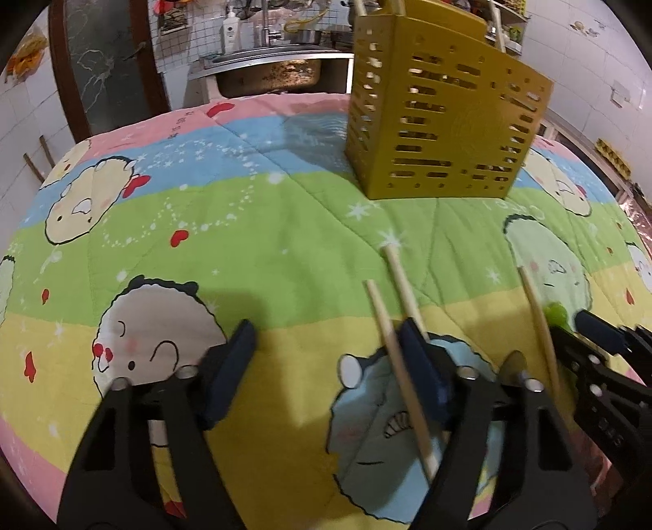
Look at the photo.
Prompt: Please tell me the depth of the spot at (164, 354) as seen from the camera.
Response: 10.4 cm

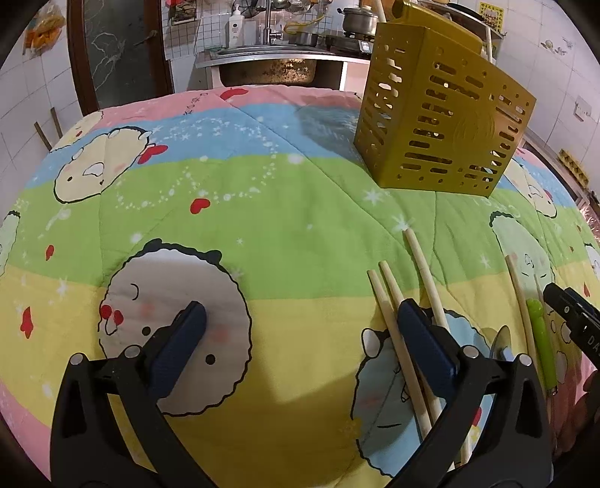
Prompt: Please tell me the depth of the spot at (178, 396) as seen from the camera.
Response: 7.6 cm

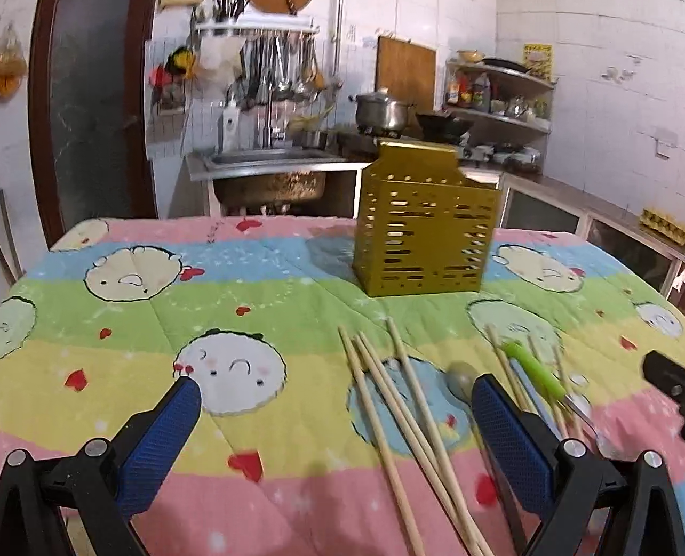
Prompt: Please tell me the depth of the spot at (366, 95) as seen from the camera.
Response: 133.9 cm

